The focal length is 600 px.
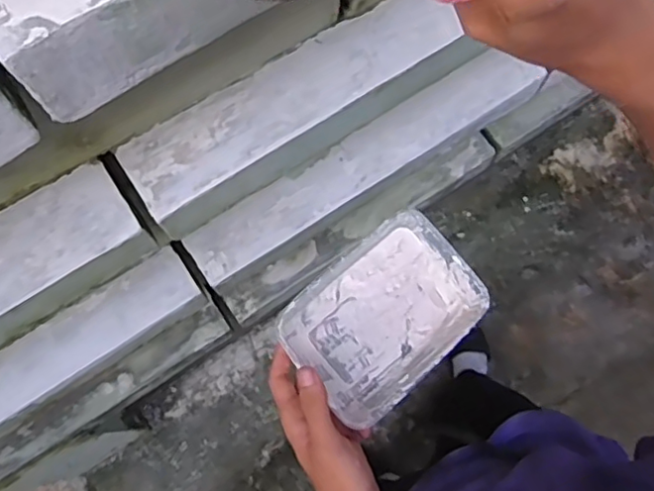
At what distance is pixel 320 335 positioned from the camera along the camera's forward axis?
20.09 inches

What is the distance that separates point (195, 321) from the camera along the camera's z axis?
1.099 m

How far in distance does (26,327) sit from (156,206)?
0.187 metres

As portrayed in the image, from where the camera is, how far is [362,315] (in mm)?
523

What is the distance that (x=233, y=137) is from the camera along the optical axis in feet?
1.941

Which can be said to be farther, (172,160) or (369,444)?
(369,444)

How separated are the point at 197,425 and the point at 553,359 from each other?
0.933 meters

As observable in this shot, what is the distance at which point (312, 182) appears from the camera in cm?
87.7

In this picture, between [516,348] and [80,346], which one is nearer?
[80,346]

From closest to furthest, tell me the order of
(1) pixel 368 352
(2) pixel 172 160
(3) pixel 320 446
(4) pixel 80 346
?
(3) pixel 320 446 → (1) pixel 368 352 → (2) pixel 172 160 → (4) pixel 80 346

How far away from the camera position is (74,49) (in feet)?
1.059

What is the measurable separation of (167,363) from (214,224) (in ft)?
1.198

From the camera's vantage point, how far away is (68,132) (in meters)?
0.536

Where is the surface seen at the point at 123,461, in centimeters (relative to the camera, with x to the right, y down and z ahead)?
(-50.4, 53.6, 148.3)

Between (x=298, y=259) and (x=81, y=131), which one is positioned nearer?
(x=81, y=131)

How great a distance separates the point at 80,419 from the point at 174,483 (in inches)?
20.02

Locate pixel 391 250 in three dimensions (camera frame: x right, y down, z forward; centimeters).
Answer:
(5.8, 0.5, 53.7)

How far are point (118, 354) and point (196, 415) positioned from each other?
0.728 metres

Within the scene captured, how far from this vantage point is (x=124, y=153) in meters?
0.583

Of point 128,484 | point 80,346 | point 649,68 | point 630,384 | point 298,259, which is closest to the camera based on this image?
point 649,68

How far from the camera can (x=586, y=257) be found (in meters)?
1.650

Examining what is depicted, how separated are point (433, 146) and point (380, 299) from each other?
0.437m

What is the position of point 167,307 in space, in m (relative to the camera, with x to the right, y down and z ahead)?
(-0.224, 0.087, 0.842)
